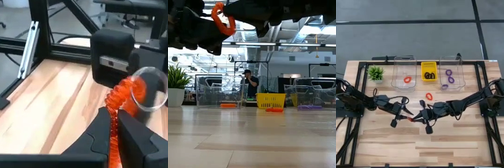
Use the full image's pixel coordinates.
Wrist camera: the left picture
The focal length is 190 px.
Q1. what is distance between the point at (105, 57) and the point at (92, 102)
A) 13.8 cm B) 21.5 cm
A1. B) 21.5 cm

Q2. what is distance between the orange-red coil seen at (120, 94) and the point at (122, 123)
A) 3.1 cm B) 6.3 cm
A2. A) 3.1 cm

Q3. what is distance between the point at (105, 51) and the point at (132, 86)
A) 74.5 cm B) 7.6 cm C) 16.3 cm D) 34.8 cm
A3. B) 7.6 cm

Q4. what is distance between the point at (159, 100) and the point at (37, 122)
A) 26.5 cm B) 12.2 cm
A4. A) 26.5 cm

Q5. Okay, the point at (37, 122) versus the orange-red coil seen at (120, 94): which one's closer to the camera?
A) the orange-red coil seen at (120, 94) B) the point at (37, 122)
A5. A) the orange-red coil seen at (120, 94)

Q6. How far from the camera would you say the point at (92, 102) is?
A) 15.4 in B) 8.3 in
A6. A) 15.4 in

